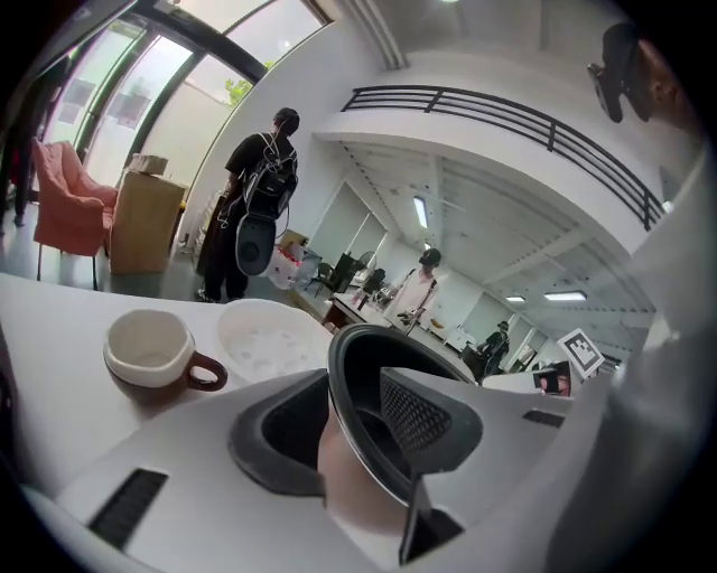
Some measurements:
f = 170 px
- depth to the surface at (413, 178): 2.5 meters
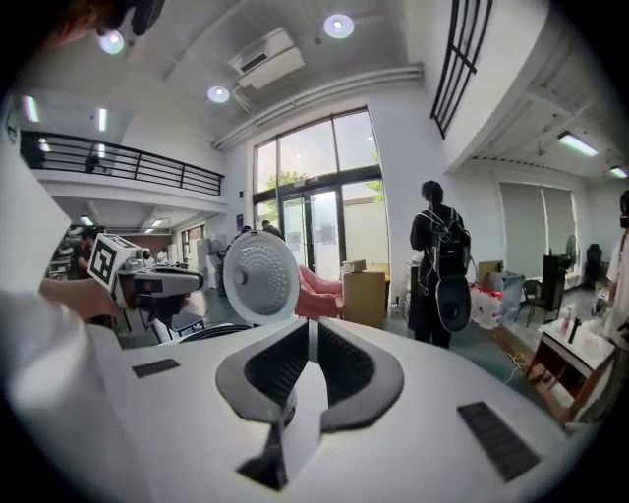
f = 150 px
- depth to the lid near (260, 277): 0.4 meters
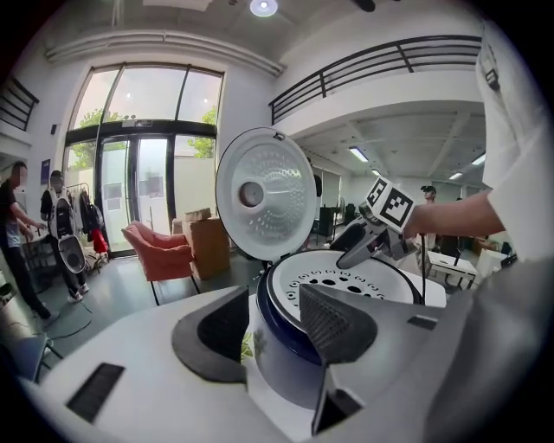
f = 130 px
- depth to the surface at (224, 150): 2.5 meters
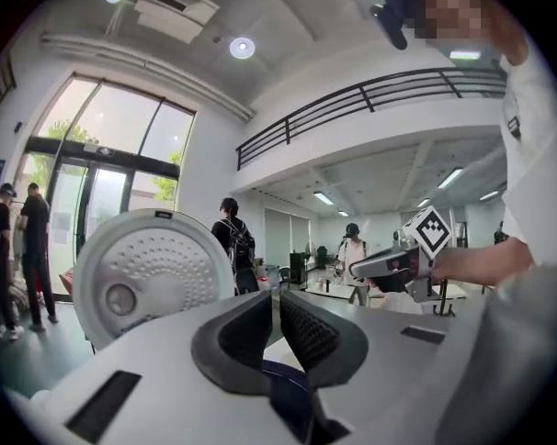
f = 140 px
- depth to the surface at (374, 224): 4.8 meters
